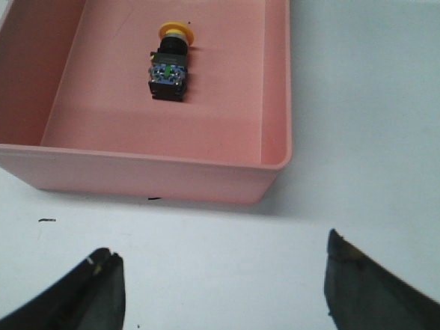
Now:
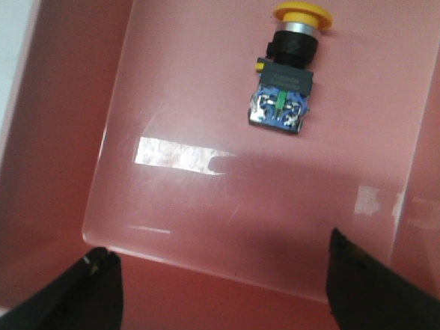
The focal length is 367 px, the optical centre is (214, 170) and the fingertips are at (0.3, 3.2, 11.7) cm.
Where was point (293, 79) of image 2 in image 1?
[174, 59]
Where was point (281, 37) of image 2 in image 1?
[164, 40]
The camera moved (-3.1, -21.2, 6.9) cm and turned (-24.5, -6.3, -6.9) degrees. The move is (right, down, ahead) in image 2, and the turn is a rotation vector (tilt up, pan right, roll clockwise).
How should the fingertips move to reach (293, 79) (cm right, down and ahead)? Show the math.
Match in image 1: (174, 59)
Lens distortion: small
Corrected for the turn = (174, 59) rotated by (24.5, 6.3, 6.9) degrees = (238, -154)
Disparity in y = -154 - 79 = -233 px
Pixels from centre = -154 - 170 = -324 px
Depth = (focal length * move down - pixels from centre * move ahead) / disparity = (367 * (-21.2) - (-324) * 6.9) / (-233) = (-7780.4 - (-2235.6)) / (-233) = -5544.8 / (-233) = 23.8 cm
Right of the camera = (x - centre x) * depth / focal length = (293 - 214) * 23.8 / 367 = 5.1 cm
Down from the camera = (y - centre y) * depth / focal length = (79 - 170) * 23.8 / 367 = -5.9 cm
From the fingertips = (right, down, depth) - fingertips = (5.1, -5.9, 23.8) - (0.3, 3.2, 11.7) = (4.8, -9.1, 12.1) cm
Would closing now pinch that exact spot? no
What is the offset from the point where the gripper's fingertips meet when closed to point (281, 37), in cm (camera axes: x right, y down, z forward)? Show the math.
Match in image 1: (164, 40)
Lens distortion: small
Corrected for the turn = (164, 40) rotated by (24.5, 6.3, 6.9) degrees = (228, -187)
Disparity in y = -187 - 37 = -224 px
Pixels from centre = -187 - 170 = -357 px
Depth = (focal length * move down - pixels from centre * move ahead) / disparity = (367 * (-21.2) - (-357) * 6.9) / (-224) = (-7780.4 - (-2463.3)) / (-224) = -5317.1 / (-224) = 23.7 cm
Right of the camera = (x - centre x) * depth / focal length = (281 - 214) * 23.7 / 367 = 4.3 cm
Down from the camera = (y - centre y) * depth / focal length = (37 - 170) * 23.7 / 367 = -8.6 cm
From the fingertips = (right, down, depth) - fingertips = (4.3, -8.6, 23.7) - (0.3, 3.2, 11.7) = (4.0, -11.8, 12.0) cm
Would closing now pinch that exact spot? no
